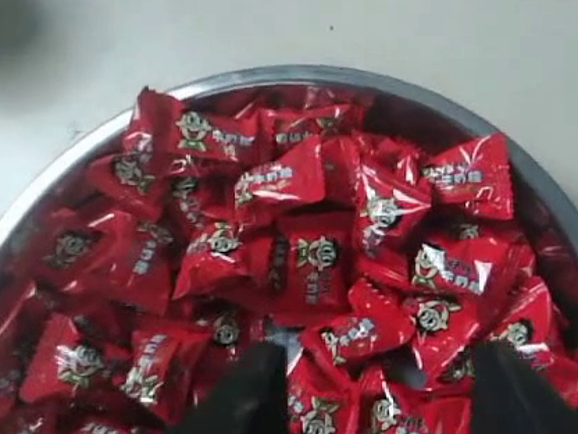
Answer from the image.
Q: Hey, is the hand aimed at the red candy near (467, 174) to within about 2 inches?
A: yes
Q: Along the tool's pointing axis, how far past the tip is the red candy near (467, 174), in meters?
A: 0.123 meters
